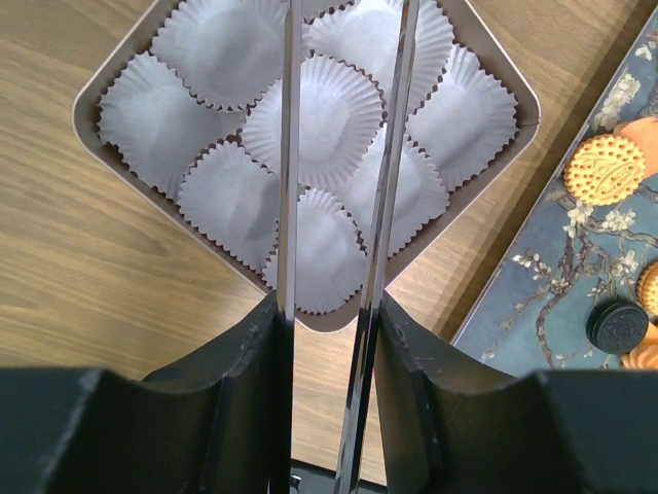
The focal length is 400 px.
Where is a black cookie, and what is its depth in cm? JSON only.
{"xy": [618, 329], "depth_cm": 31.7}
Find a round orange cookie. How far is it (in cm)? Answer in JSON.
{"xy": [604, 172], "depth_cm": 27.4}
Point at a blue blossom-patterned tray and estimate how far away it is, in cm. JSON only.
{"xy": [577, 256], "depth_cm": 30.9}
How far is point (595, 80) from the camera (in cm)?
27.7
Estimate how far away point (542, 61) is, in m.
0.268
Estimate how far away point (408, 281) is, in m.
0.300
